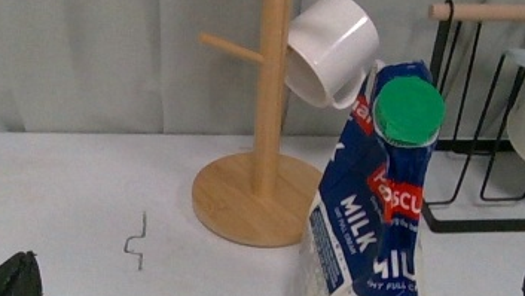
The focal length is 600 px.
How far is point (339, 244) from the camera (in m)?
0.328
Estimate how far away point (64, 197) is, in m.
0.536
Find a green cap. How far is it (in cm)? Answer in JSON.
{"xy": [411, 106], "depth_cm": 26.9}
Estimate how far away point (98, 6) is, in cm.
53.0
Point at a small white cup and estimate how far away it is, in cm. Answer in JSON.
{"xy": [333, 39], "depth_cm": 46.1}
